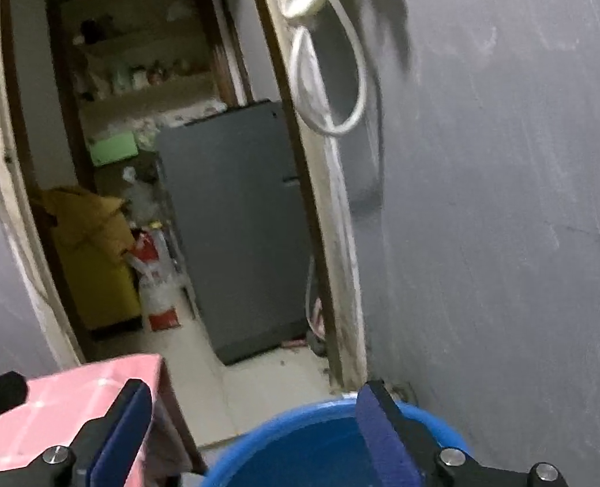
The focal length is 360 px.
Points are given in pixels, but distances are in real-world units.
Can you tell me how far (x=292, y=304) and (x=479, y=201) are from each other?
0.838 m

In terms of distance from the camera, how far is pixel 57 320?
658 millimetres

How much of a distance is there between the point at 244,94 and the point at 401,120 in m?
1.336

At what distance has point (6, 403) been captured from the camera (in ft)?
0.378

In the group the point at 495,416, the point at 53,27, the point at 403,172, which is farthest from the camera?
the point at 53,27

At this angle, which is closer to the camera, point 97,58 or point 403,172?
point 403,172

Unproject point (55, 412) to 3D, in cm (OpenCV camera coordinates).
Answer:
(-26.7, 18.2, 28.8)

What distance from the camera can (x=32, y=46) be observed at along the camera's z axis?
136.1 cm

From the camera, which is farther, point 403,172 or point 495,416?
point 403,172

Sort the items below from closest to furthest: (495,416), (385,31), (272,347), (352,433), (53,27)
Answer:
(352,433), (495,416), (385,31), (272,347), (53,27)

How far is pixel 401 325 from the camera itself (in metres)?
0.882

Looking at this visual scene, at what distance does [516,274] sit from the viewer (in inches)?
19.29

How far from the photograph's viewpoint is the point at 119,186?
5.378 feet

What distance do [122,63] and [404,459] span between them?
2185 mm

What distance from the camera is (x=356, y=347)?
92.8cm

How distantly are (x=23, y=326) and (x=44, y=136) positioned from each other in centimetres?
140.6

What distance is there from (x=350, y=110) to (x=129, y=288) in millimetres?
1324

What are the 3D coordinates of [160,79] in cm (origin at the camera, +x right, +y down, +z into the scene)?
(-74.5, -95.7, 175.1)

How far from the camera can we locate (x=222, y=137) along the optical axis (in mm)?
1063

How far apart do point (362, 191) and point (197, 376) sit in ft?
2.880

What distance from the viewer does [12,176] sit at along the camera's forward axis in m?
0.579

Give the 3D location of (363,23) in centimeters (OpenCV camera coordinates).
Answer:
(15.5, -48.6, 66.4)

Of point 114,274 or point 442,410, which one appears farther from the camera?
point 114,274
